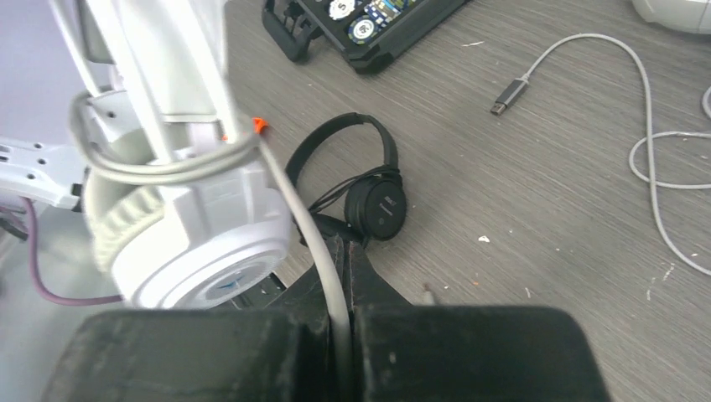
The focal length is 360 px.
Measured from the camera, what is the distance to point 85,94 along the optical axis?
0.237 metres

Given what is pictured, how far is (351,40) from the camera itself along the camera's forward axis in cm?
44.6

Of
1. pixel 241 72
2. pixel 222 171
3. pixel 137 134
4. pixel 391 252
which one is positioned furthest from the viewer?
pixel 241 72

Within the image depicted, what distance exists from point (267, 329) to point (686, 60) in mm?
487

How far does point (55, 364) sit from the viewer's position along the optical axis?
0.545 m

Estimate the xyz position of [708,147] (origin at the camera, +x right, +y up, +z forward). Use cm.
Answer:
(32.4, 5.2, 32.6)

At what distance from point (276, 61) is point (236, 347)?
0.579 m

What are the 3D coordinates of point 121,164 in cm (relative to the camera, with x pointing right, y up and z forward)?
(-9.3, 1.7, 14.6)

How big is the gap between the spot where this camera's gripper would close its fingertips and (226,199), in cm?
5.4

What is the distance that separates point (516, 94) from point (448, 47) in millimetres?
112

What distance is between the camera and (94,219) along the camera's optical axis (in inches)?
7.60

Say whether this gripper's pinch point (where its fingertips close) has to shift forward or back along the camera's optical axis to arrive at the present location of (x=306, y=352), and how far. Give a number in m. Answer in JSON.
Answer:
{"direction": "back", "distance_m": 0.106}

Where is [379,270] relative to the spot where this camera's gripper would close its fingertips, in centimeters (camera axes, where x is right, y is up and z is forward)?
(3.5, -5.4, 25.8)

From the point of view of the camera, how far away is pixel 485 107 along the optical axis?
413mm

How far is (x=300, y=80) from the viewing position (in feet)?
1.718

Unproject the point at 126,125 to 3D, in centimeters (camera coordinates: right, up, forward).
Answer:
(-15.2, 5.4, 24.3)

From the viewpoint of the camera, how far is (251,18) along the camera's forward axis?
1.965 feet

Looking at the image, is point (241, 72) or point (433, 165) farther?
point (241, 72)

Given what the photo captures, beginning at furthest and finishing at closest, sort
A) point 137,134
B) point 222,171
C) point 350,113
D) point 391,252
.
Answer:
point 350,113 > point 391,252 > point 137,134 > point 222,171

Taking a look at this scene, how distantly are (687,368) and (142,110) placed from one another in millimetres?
417

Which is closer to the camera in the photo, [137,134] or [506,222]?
[137,134]

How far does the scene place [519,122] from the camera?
39.4 cm

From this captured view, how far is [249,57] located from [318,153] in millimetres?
228

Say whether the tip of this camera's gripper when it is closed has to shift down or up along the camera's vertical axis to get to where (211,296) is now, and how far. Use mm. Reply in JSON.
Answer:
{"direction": "down", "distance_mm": 32}

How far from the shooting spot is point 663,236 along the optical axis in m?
0.319

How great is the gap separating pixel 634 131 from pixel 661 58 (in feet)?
0.273
